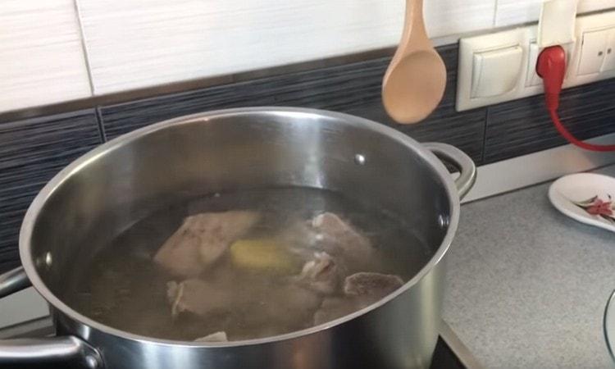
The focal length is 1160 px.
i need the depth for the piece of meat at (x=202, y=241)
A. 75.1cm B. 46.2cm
A

